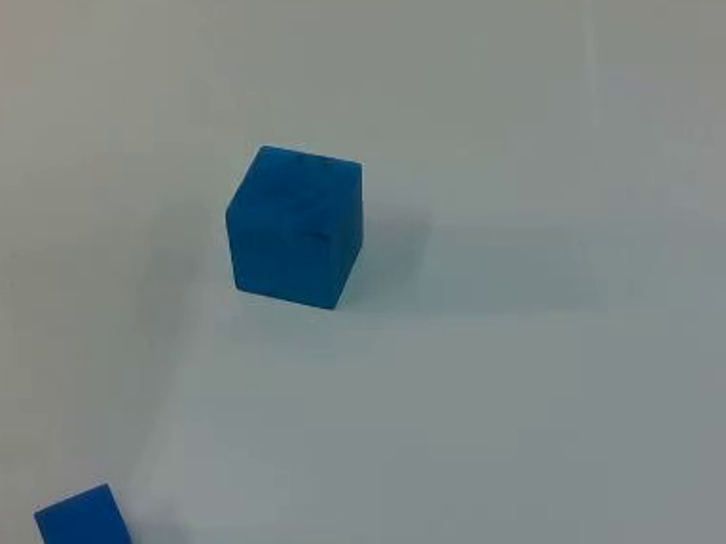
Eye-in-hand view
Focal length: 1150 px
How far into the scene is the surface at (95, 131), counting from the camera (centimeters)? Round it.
Roughly 63 centimeters
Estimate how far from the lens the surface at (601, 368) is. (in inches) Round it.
Roughly 20 inches
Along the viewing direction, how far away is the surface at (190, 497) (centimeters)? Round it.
Roughly 46 centimeters
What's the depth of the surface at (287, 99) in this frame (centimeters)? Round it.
Roughly 65 centimeters
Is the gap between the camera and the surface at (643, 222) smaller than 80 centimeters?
Yes
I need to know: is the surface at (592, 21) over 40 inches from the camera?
No
